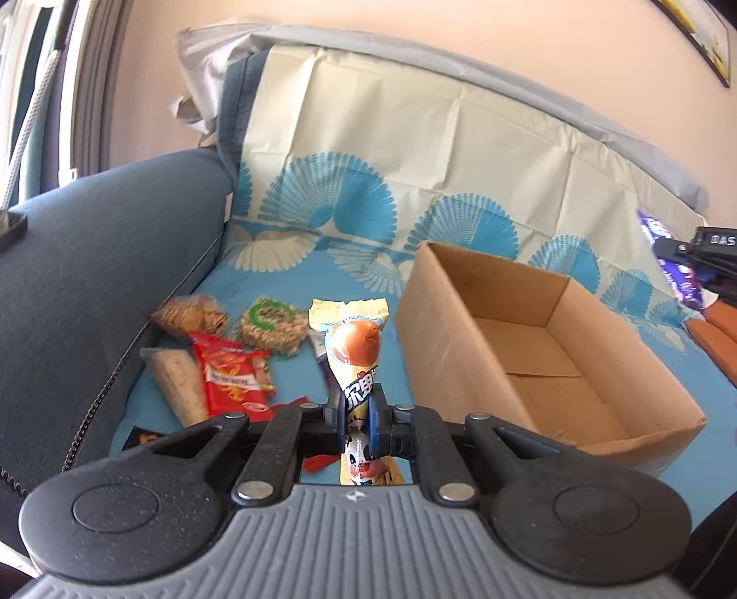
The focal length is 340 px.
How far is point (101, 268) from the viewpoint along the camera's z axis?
0.224 meters

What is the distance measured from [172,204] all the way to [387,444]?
0.397 m

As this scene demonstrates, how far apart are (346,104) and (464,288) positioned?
0.417 metres

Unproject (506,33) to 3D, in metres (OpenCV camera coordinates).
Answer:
(0.399, -0.737, 0.627)

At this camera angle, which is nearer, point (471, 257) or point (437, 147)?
point (471, 257)

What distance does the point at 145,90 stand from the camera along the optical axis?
2.126 feet

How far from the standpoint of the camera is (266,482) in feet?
0.201

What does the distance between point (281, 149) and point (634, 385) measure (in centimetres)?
69.2

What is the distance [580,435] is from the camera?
0.326 metres

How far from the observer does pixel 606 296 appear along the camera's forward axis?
787 mm

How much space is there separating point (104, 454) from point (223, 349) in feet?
0.545

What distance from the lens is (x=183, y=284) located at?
416 millimetres

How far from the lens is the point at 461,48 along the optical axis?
654mm

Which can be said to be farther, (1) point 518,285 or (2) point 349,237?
(2) point 349,237

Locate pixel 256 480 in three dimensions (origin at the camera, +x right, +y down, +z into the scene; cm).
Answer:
(-2.1, 3.5, 6.1)

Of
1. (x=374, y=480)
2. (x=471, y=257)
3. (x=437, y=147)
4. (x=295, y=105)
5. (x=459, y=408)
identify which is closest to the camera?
(x=374, y=480)

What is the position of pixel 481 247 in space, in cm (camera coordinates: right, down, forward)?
(26.9, -13.3, 70.5)

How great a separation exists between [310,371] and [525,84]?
33.08 inches

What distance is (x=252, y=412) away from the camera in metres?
0.267

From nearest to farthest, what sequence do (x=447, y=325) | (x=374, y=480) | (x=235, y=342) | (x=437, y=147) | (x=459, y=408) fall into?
(x=374, y=480) → (x=459, y=408) → (x=447, y=325) → (x=235, y=342) → (x=437, y=147)

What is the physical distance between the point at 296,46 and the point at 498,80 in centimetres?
44.5

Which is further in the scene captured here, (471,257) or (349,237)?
(349,237)

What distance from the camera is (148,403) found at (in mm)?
279
